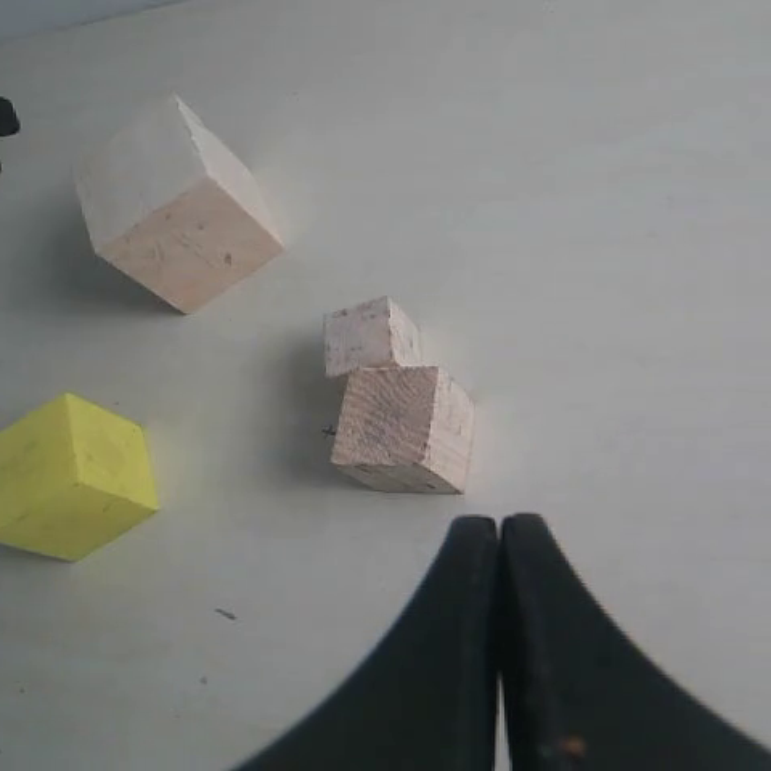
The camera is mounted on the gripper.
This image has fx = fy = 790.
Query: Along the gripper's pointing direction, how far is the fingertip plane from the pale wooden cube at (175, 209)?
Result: 34.7 centimeters or so.
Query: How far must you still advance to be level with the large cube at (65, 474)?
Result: Something like 26.0 centimeters.
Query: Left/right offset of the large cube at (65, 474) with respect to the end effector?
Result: 21.4 centimeters to the left to line up with the large cube at (65, 474).
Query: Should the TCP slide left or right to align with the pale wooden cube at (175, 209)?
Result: Looks like left.
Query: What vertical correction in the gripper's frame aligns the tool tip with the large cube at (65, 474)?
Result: In the gripper frame, the vertical correction needed to align with the large cube at (65, 474) is 12.5 centimeters down.
